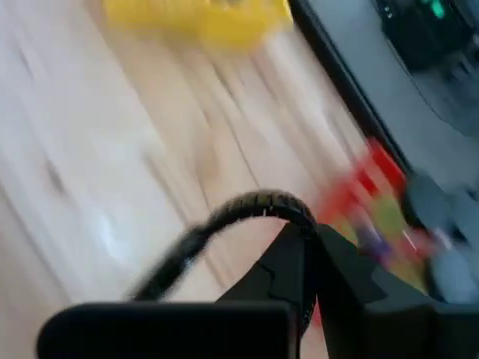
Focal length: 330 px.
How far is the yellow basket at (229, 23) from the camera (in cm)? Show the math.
Real span ~ 13.0 cm
Edge pixels: (128, 24), (288, 24)
Span in pixels = 288 - 128 = 160 px
Distance = focal length * real span / span in pixels = 330 * 13.0 / 160 = 26.8 cm
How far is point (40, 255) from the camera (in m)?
0.173
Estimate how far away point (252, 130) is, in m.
0.291
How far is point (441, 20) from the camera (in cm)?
176.6
